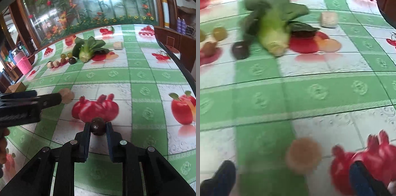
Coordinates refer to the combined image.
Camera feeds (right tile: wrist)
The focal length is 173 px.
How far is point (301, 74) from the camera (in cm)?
21.3
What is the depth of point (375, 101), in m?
0.196
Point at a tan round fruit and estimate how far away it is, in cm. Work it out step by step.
Location: (304, 155)
Endpoints: (293, 171), (314, 139)
Apparent size = √((314 − 293)² + (171 − 139)²) = 38 px
Actual size ≈ 3.2 cm
Depth = focal length × actual size / apparent size = 173 × 3.2 / 38 = 14.6 cm
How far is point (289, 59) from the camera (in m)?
0.229
